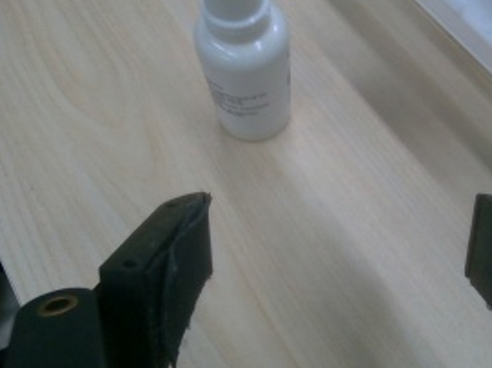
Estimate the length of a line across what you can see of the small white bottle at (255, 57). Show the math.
Physical size ~ 2.8 cm
Edges: (200, 57), (287, 57)
Size in the image = 287 - 200 = 87 px
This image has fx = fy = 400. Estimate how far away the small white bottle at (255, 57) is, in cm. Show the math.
Depth = focal length * physical size / size in the image = 400 * 2.8 / 87 = 12.9 cm
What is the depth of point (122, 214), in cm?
15.7
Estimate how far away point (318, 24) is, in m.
0.189
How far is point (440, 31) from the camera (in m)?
0.189
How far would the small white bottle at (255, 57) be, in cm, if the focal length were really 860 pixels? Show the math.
Depth = focal length * physical size / size in the image = 860 * 2.8 / 87 = 27.7 cm
